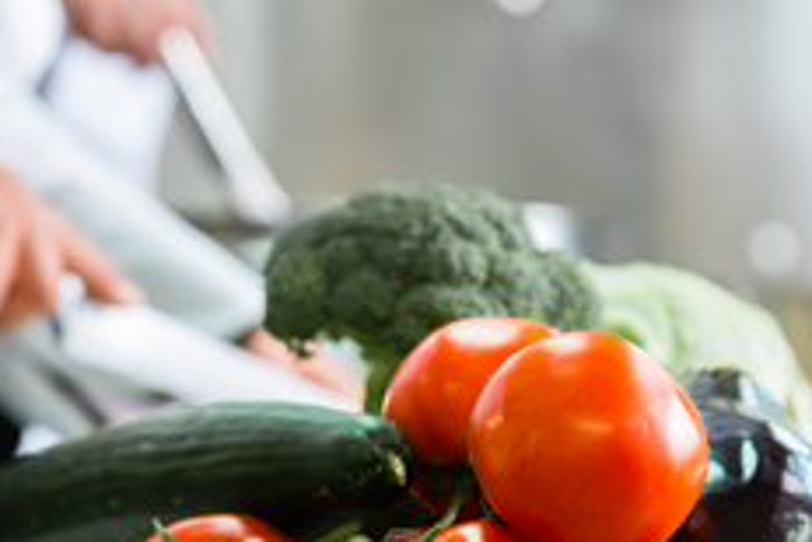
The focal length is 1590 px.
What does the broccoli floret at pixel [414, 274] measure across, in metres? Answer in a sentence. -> The true width of the broccoli floret at pixel [414, 274] is 0.126 metres.
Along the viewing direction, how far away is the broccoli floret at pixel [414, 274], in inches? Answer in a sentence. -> The camera sees the broccoli floret at pixel [414, 274] at a depth of 25.4 inches.
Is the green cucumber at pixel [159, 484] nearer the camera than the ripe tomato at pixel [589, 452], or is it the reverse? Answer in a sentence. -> The nearer to the camera, of the green cucumber at pixel [159, 484] and the ripe tomato at pixel [589, 452], is the ripe tomato.
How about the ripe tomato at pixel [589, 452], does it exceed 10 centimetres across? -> no
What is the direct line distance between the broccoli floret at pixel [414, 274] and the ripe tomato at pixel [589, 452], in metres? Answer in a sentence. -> The segment joining the broccoli floret at pixel [414, 274] and the ripe tomato at pixel [589, 452] has a length of 0.219 metres.
